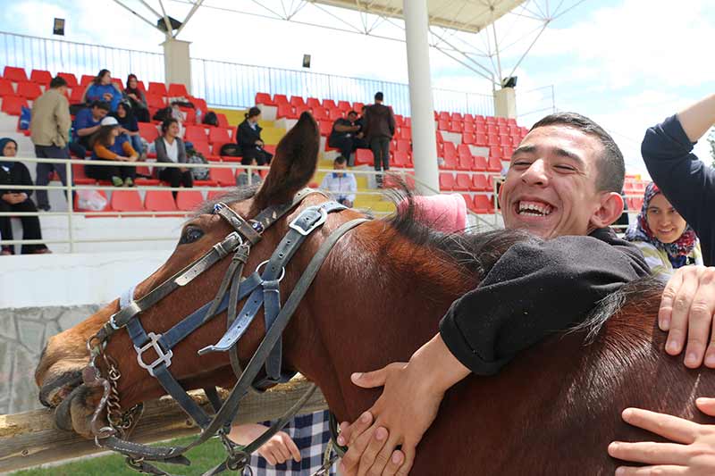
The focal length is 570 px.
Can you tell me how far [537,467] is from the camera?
3.78 feet

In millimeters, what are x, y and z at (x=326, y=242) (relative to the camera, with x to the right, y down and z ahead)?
(-87, 13, 1599)

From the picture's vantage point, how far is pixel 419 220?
1.63 meters

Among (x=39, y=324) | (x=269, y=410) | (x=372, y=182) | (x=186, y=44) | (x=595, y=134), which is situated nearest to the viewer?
(x=595, y=134)

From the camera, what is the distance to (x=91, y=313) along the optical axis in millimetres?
6379

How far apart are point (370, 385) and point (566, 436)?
0.47 meters

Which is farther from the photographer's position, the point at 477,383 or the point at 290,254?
the point at 290,254

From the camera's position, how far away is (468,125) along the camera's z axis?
62.6ft

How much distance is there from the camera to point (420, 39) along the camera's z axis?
8.61 metres

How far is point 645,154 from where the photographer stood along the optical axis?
2018 mm

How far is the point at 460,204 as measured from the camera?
186cm

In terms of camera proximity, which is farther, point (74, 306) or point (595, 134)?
point (74, 306)

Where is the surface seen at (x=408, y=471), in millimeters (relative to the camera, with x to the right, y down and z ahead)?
(120, 547, 1323)

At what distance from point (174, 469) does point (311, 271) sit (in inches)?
192

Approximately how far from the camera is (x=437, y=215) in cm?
168

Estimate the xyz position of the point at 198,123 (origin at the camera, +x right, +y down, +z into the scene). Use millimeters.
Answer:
(-3571, -2575, 12758)

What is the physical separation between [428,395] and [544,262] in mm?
390

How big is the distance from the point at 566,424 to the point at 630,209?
1491 cm

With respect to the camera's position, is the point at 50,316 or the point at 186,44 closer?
the point at 50,316

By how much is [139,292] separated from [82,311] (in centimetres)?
515

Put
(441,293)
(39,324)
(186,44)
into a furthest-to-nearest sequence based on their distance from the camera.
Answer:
1. (186,44)
2. (39,324)
3. (441,293)

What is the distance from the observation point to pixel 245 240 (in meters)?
1.67

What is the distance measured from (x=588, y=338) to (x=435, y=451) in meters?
0.43
